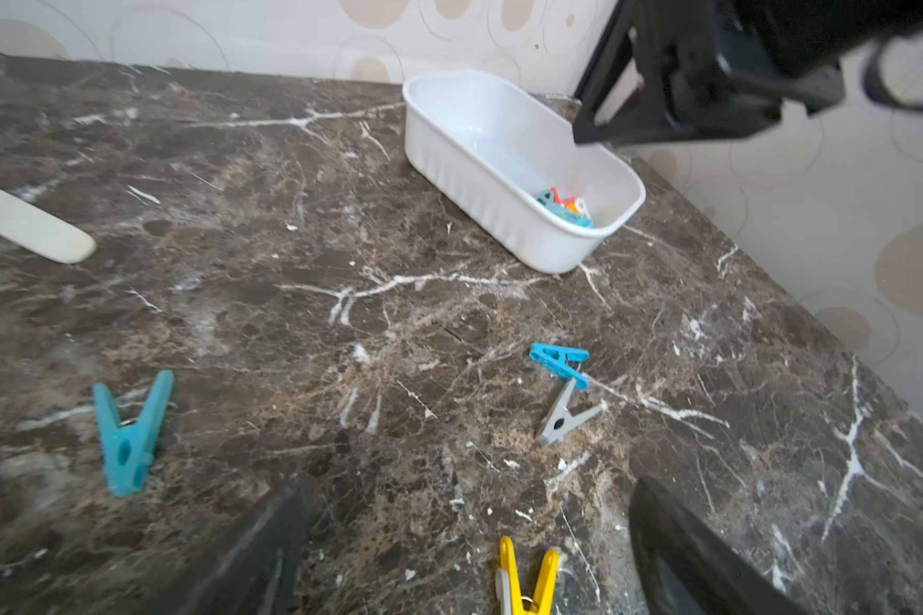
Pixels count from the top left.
Q: From the end effector's own viewpoint, up or down to point at the yellow clothespin at 545,587?
A: For pointing at the yellow clothespin at 545,587, the required shift in the wrist image is down.
Q: What's the distance from the claw tips to the teal clothespin at 128,437?
A: From the fingertips, the distance to the teal clothespin at 128,437 comes to 17.5 cm.
Q: Question for the scene: gripper goes 1.7 cm ahead in its facing direction — is the yellow clothespin at 545,587 still beyond it?
A: Yes
